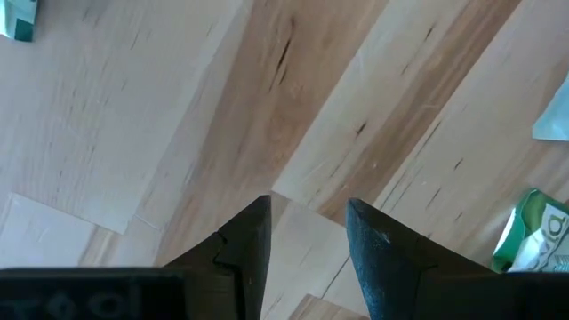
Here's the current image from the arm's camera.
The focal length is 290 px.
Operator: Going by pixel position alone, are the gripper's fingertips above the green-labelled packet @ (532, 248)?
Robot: yes
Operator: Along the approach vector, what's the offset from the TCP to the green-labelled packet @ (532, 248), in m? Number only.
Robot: 0.017
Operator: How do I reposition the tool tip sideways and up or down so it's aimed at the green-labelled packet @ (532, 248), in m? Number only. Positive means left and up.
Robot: [-0.106, -0.029]
